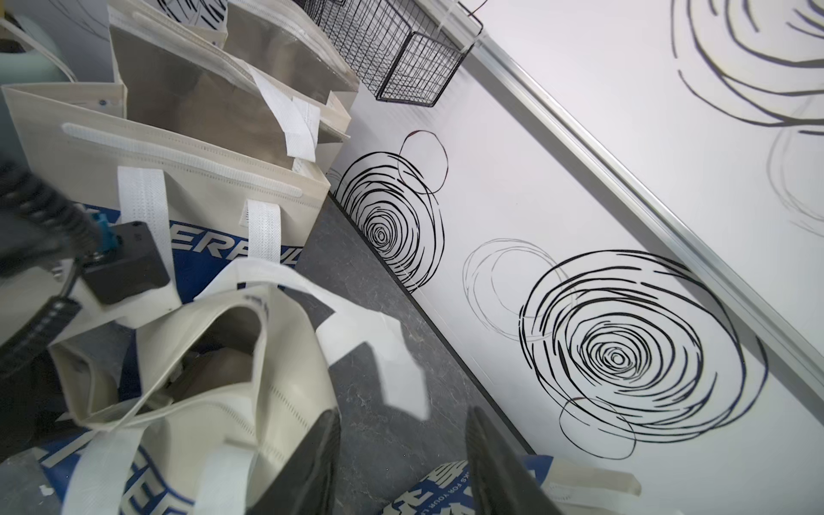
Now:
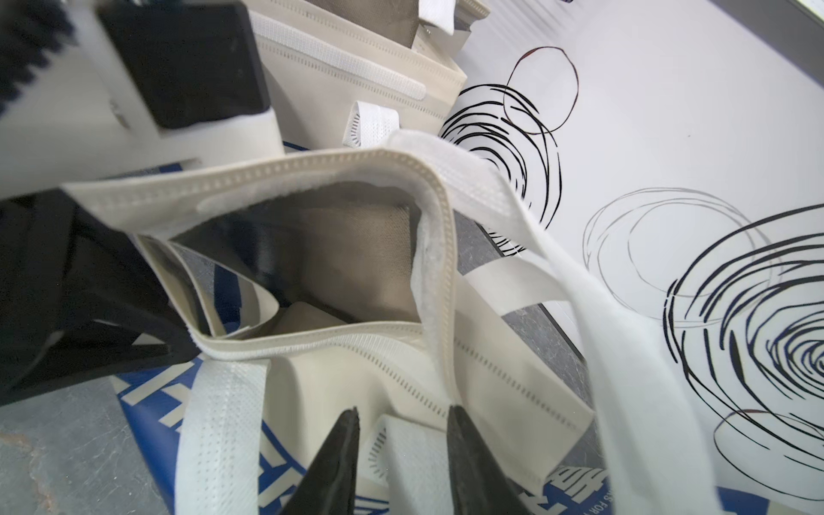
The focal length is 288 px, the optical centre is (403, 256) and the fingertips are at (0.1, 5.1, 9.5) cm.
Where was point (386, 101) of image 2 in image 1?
[272, 198]
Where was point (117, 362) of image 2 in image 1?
[42, 436]
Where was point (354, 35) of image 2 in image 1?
[242, 160]
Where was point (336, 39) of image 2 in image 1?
[228, 162]
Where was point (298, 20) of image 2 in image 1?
[197, 151]
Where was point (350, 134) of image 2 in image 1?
[244, 220]
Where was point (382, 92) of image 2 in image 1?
[268, 192]
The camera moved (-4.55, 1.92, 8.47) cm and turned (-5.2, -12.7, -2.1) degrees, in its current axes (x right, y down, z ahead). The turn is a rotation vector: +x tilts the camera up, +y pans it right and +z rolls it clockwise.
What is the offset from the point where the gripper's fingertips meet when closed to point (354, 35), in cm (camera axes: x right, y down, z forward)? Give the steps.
Same point in image 1: (242, 160)
Lens distortion: small
Corrected for the turn = (242, 160) rotated by (5.2, 12.7, 2.1) degrees = (318, 136)
Shift in y = 136 − 35 = 101 px
Pixels from centre = 136 − 256 = -120 px
Depth = (focal length × move down − pixels from centre × move ahead) / shift = (288 × 1.92 − (-120) × 8.47) / 101 = (552.96 − (-1016.4)) / 101 = 1569.36 / 101 = 15.5 cm
Right of the camera ≈ -2.6 cm
Down from the camera ≈ -11.1 cm
From the fingertips = (right, down, depth) − fingertips = (-2.6, -11.1, 15.5) − (0.1, 5.1, 9.5) = (-2.7, -16.2, 6.0) cm
Between the fingers? no
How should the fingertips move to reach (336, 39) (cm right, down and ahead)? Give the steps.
Same point in image 1: (228, 162)
Lens distortion: small
Corrected for the turn = (228, 162) rotated by (5.2, 12.7, 2.1) degrees = (306, 138)
Shift in y = 138 − 39 = 99 px
Pixels from centre = 138 − 256 = -118 px
Depth = (focal length × move down − pixels from centre × move ahead) / shift = (288 × 1.92 − (-118) × 8.47) / 99 = (552.96 − (-999.46)) / 99 = 1552.42 / 99 = 15.7 cm
Right of the camera ≈ -3.7 cm
Down from the camera ≈ -11.0 cm
From the fingertips = (right, down, depth) − fingertips = (-3.7, -11.0, 15.7) − (0.1, 5.1, 9.5) = (-3.8, -16.1, 6.2) cm
Between the fingers? no
